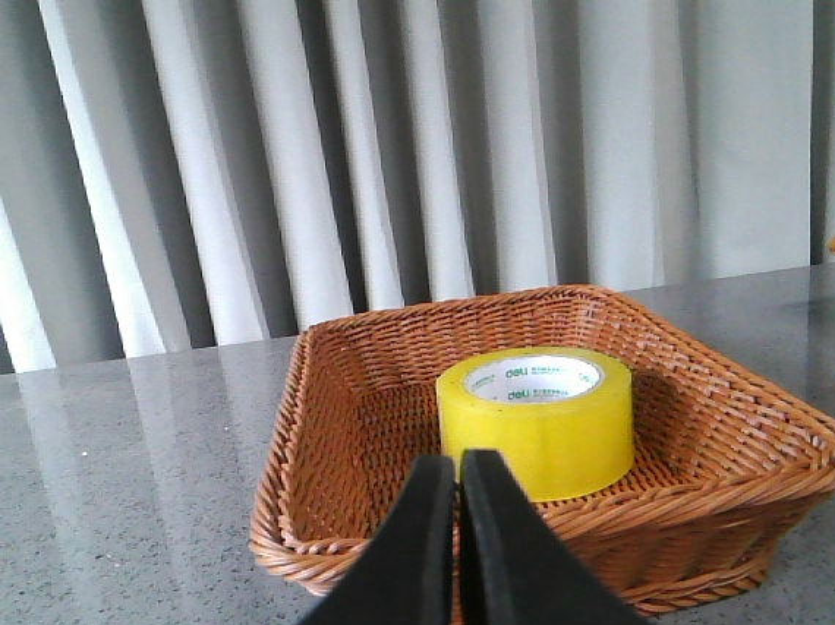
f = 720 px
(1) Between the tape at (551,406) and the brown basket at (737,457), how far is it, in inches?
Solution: 3.6 in
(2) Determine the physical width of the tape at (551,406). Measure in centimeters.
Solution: 10.3 cm
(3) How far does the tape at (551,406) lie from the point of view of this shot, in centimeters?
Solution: 36.4 cm
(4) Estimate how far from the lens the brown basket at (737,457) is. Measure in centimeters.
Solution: 34.7 cm
